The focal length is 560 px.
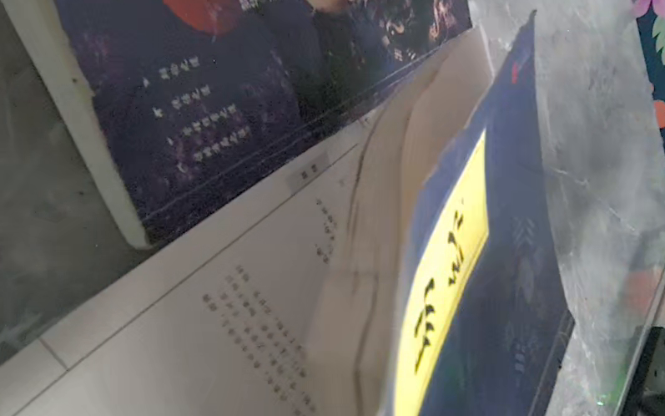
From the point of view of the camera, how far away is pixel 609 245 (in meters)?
0.45

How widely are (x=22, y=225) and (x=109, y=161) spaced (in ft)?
0.09

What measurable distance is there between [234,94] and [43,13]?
57 millimetres

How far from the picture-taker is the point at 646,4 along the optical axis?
0.59 metres

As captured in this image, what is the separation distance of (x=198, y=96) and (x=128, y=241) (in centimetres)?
4.6

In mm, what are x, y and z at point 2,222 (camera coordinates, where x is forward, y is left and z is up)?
(153, 85, -4)

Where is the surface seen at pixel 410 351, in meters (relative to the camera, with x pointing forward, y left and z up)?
(0.115, -0.016, -0.028)

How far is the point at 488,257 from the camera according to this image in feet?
0.52

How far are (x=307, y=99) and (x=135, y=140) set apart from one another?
6.9cm

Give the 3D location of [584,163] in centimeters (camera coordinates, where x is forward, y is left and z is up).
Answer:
(42.7, -19.8, 3.1)

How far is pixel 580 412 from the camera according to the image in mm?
388

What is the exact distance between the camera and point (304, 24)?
0.693 feet

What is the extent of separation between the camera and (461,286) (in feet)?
0.46

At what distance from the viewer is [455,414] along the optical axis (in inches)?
5.53

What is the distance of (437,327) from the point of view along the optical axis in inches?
5.06

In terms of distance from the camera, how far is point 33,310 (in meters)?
0.16
